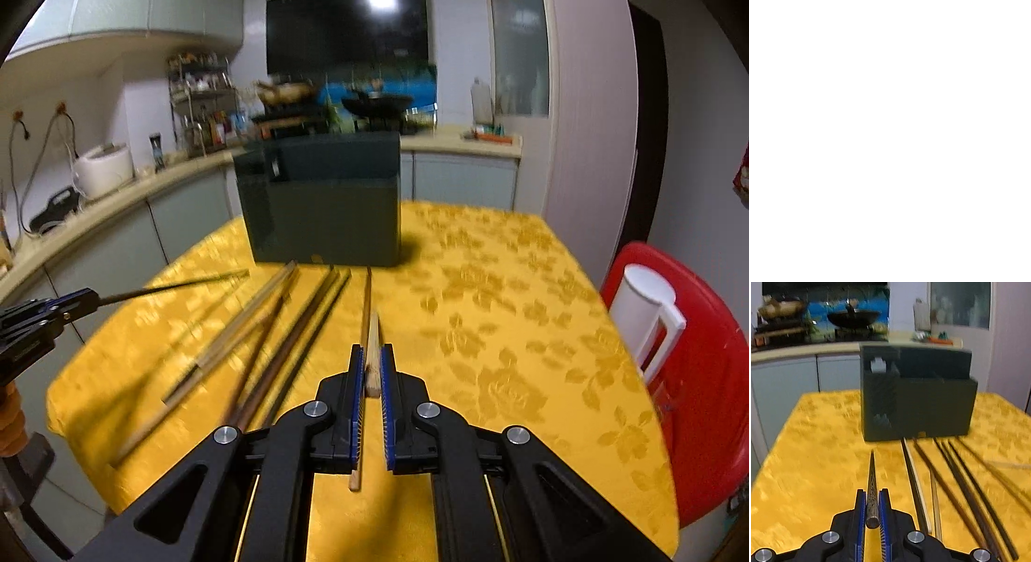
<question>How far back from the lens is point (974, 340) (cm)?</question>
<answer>approx. 95.7cm</answer>
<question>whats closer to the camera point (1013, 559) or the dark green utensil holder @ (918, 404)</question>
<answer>point (1013, 559)</answer>
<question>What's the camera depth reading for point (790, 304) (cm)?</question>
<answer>approx. 96.3cm</answer>
